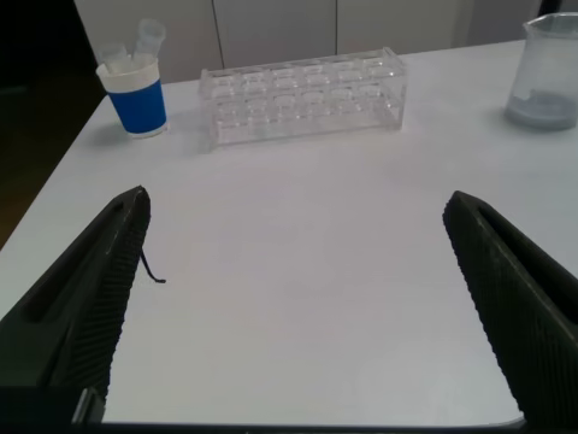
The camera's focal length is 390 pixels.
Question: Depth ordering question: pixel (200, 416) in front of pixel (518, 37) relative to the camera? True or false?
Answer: True

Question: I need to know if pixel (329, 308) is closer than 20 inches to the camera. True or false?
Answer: True

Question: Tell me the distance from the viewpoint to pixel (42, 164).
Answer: Approx. 78.8 inches

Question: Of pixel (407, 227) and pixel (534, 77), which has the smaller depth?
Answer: Pixel (407, 227)

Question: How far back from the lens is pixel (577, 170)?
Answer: Approx. 15.7 inches

